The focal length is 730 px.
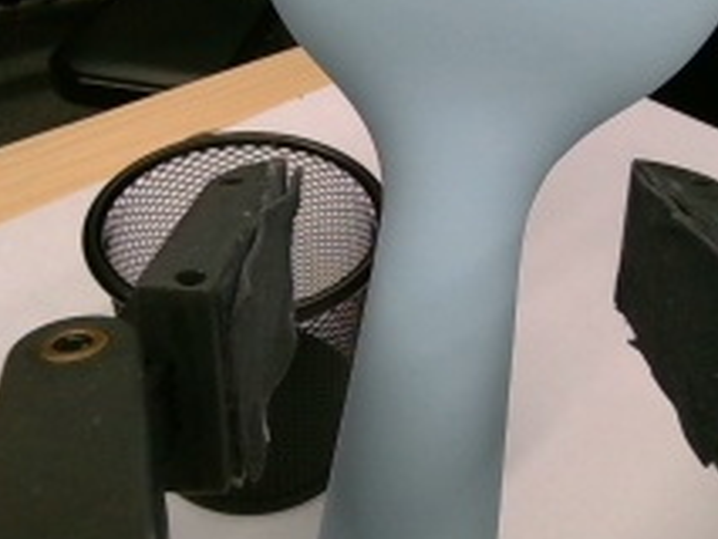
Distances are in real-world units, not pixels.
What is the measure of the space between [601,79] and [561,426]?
220 millimetres

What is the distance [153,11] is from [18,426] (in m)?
1.147

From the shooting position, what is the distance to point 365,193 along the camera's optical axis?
0.236 m

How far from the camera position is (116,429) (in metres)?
0.064

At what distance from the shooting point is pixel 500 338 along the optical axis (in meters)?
0.103

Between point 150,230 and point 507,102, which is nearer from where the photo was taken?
point 507,102

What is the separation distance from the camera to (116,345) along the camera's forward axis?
0.247 ft

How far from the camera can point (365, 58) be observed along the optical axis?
9.5 cm

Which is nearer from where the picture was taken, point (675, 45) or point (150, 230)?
point (675, 45)

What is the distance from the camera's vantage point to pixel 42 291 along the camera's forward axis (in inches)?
13.11

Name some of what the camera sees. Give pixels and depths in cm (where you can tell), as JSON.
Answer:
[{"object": "light-blue hairbrush", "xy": [503, 65], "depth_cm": 9.1}, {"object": "cup", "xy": [160, 220]}]

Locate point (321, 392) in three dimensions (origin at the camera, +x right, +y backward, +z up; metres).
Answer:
(-0.011, -0.228, -0.037)

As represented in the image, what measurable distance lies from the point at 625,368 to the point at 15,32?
6.751ft

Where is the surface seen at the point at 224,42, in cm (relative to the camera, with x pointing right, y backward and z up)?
(-18.9, -103.2, 32.3)

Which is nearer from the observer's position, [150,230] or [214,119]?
[150,230]

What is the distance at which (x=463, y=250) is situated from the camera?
0.099 meters

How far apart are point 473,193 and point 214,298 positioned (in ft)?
0.128

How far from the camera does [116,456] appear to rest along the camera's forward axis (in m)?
0.061
